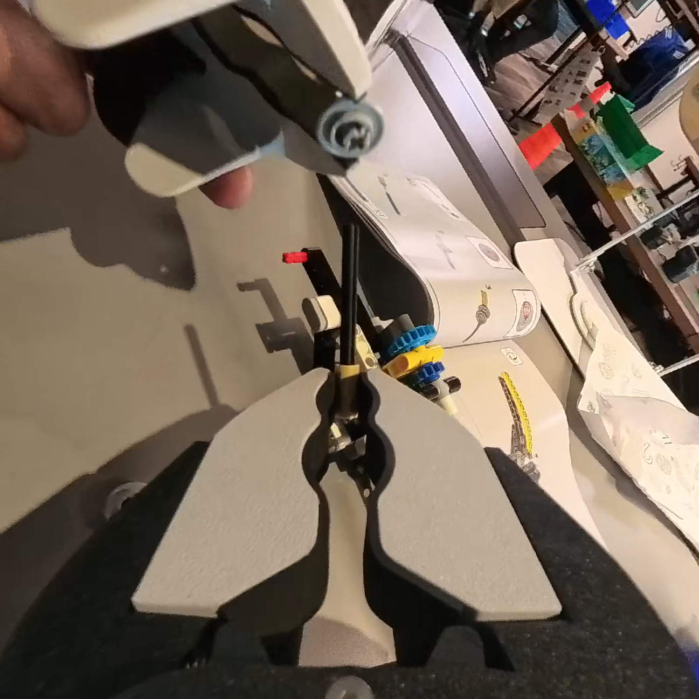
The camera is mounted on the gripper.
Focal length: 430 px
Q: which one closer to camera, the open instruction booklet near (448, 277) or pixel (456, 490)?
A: Pixel (456, 490)
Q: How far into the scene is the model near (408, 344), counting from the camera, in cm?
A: About 18.4 cm
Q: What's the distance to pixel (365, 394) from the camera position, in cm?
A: About 12.1 cm
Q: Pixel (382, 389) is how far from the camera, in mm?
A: About 115 mm
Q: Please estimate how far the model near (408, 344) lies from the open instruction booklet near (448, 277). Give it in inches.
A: About 3.8 in
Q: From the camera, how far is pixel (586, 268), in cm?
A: About 48.8 cm
